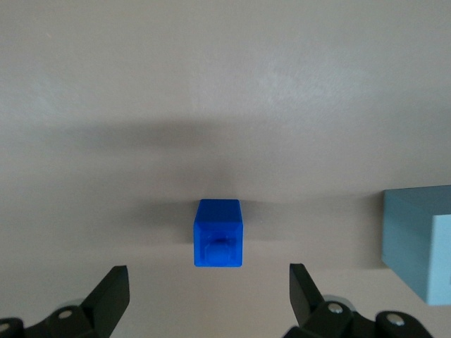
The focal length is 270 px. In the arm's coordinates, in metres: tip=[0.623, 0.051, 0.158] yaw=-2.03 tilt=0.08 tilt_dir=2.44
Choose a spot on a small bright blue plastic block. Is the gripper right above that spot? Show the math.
Small bright blue plastic block: at (218, 222)
Where the gripper would land: (223, 188)
Offset right in the picture ≈ -0.001 m
Offset up in the picture ≈ -0.012 m
Picture right, in the arm's axes = (cos(yaw), sin(yaw)) = (cos(-2.03), sin(-2.03)) = (-0.443, -0.896)
Picture up, in the arm's axes = (-sin(yaw), cos(yaw)) = (0.896, -0.443)
Move = offset right * picture right + offset up * picture up = -0.001 * (-0.443, -0.896) + (-0.012) * (0.896, -0.443) = (-0.010, 0.006) m
New position = tip + move = (0.623, 0.051) + (-0.010, 0.006) = (0.613, 0.057) m
Length of the move = sqrt((-0.010)^2 + 0.006^2) = 0.012 m
Lined up (within 0.02 m)? 0.012 < 0.02, so yes
